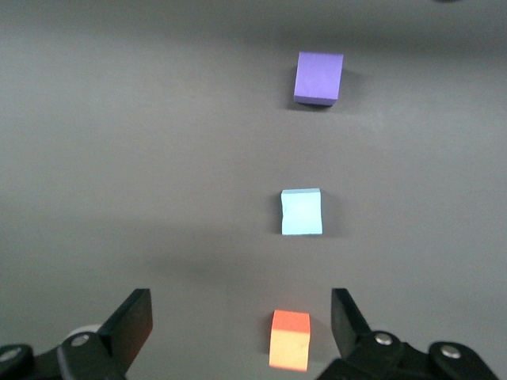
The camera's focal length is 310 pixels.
From the camera, how far is the blue block located at [302, 219] in m?
Close to 0.468 m.
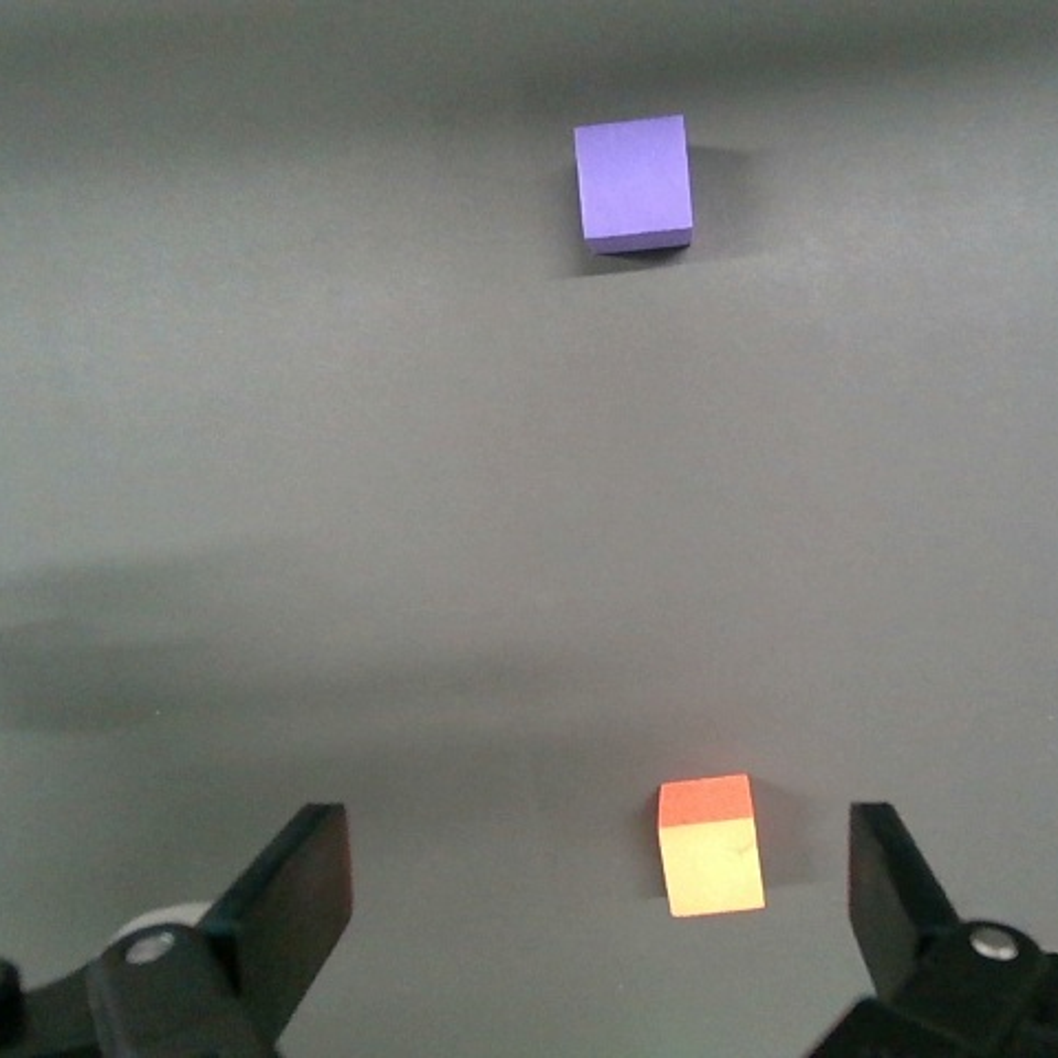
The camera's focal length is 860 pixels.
From the camera, how far is the purple block located at [635, 177] in m?
Close to 0.466 m.
